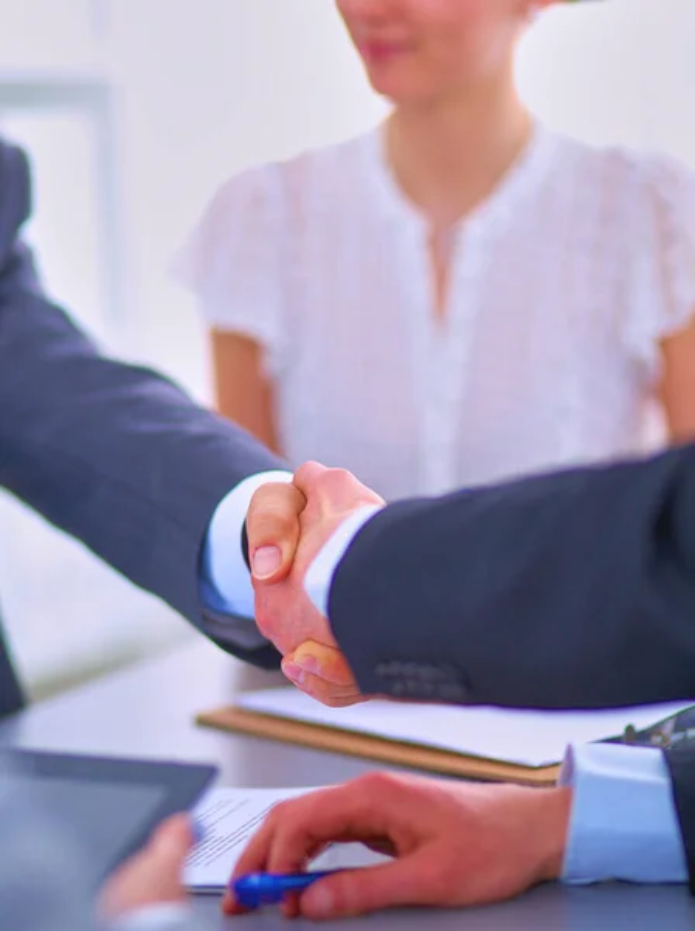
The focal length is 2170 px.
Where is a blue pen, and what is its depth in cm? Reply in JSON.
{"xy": [272, 886], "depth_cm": 104.0}
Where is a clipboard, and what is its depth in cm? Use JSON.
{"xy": [376, 747], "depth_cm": 128.9}
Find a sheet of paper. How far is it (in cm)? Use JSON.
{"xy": [464, 725], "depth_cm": 130.0}
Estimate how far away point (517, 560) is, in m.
0.95
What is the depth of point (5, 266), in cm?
157.3
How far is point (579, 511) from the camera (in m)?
0.94
